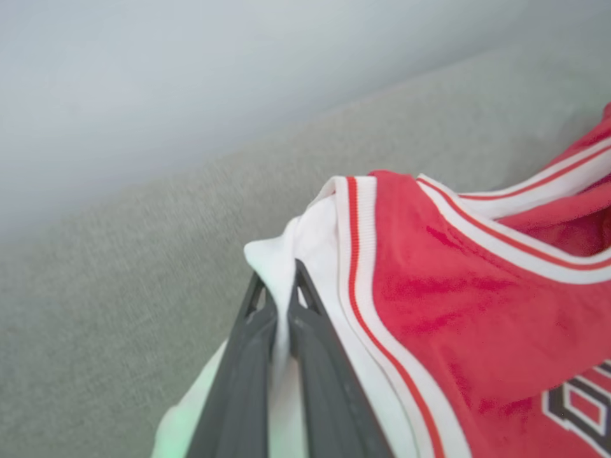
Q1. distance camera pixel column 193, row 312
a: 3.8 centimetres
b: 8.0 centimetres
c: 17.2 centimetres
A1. c

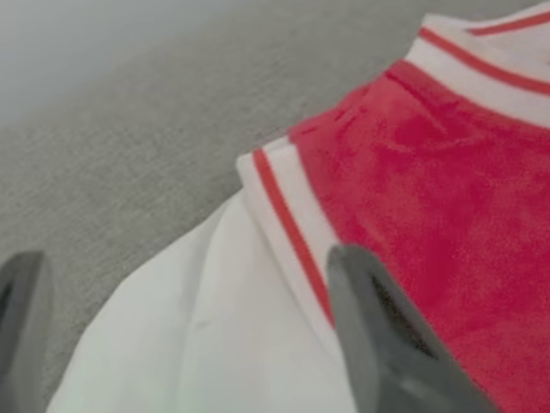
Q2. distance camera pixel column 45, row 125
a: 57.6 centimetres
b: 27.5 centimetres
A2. b

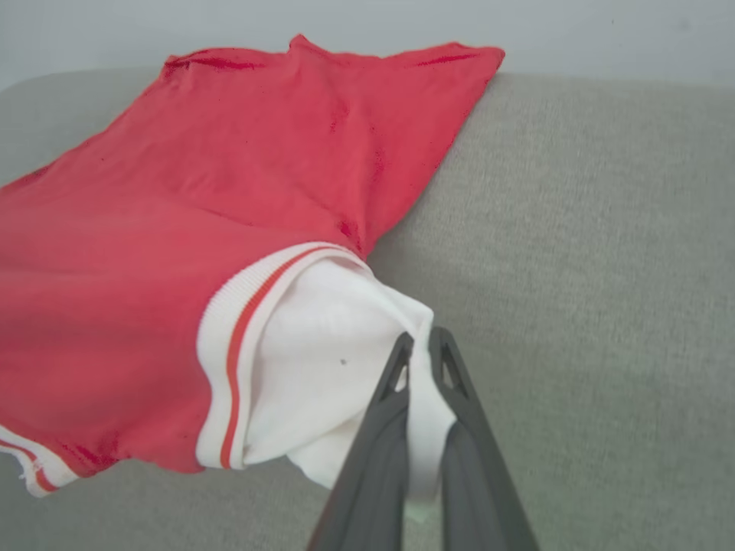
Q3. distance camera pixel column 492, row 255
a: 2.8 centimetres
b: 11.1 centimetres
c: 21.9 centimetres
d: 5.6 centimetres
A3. c

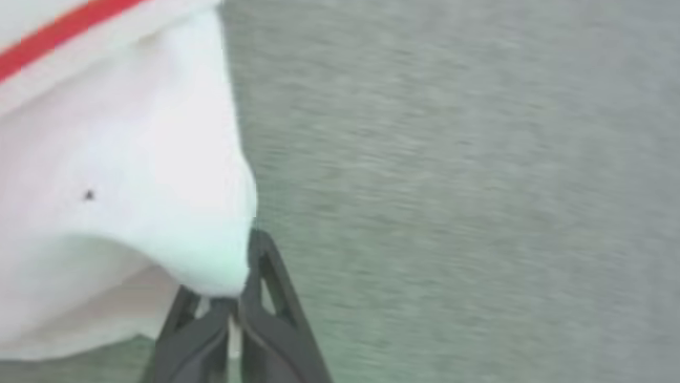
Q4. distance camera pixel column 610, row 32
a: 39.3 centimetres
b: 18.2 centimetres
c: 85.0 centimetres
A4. b

